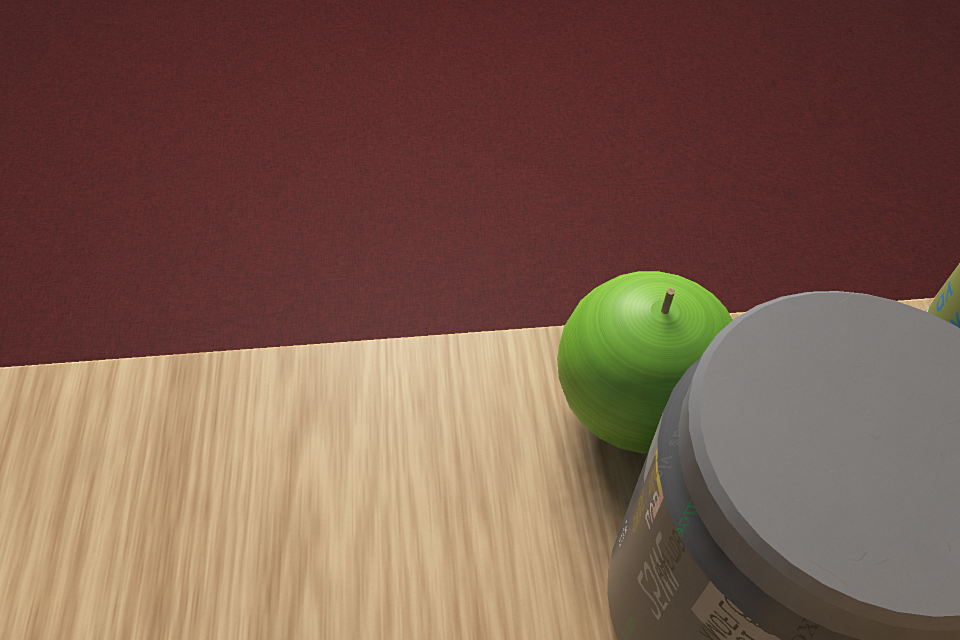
<question>Check which of the spot at pixel x=613, y=313 and the spot at pixel x=886, y=302 is farther from the camera.</question>
<answer>The spot at pixel x=613, y=313</answer>
<question>Of the two, the spot at pixel x=869, y=235 and the spot at pixel x=789, y=597, which is closest to the camera?</question>
<answer>The spot at pixel x=789, y=597</answer>
<question>How far off is the spot at pixel x=789, y=597 from the spot at pixel x=869, y=235 (cm)?</question>
<answer>138.3 centimetres</answer>
<question>i need the depth for the spot at pixel x=908, y=349
I need it in cm.</question>
<answer>18.3 centimetres</answer>
<question>Compare the depth of the spot at pixel x=805, y=302 and the spot at pixel x=956, y=626; which is closer to the camera?</question>
<answer>The spot at pixel x=956, y=626</answer>
